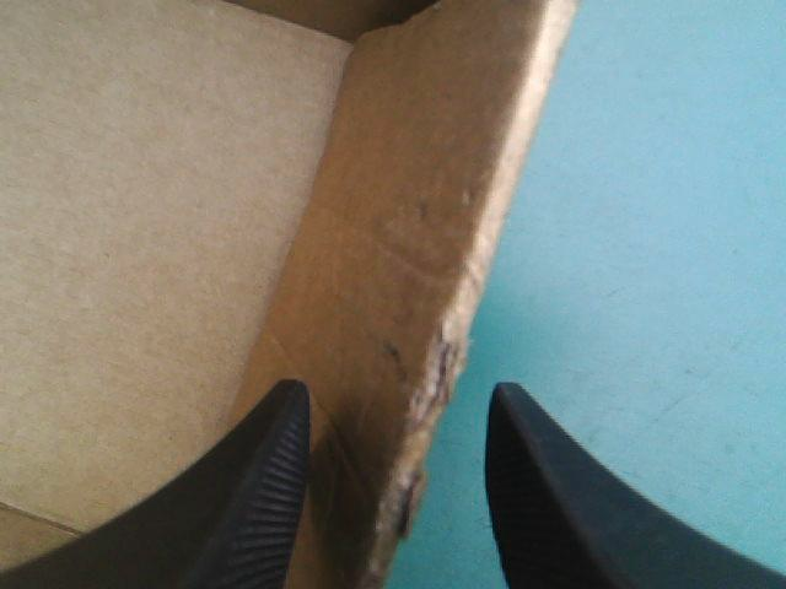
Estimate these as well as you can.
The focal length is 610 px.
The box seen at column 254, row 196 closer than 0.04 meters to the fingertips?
no
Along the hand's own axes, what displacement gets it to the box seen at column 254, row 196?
left by 0.043 meters / up by 0.028 meters / forward by 0.076 meters
